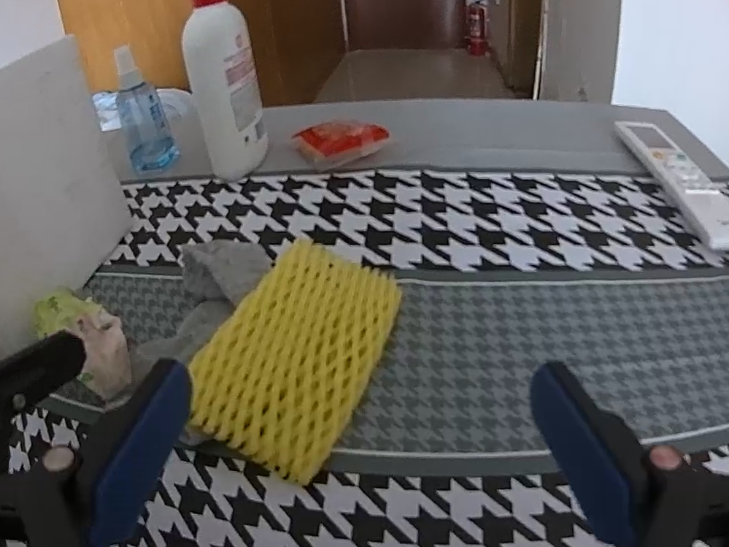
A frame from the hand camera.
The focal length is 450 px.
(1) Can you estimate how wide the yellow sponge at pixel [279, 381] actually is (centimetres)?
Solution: 6.8 cm.
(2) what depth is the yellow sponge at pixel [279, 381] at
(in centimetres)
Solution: 17.9 cm.
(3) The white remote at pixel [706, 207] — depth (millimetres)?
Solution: 252 mm.
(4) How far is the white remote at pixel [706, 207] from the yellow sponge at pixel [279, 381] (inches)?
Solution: 12.0 in.
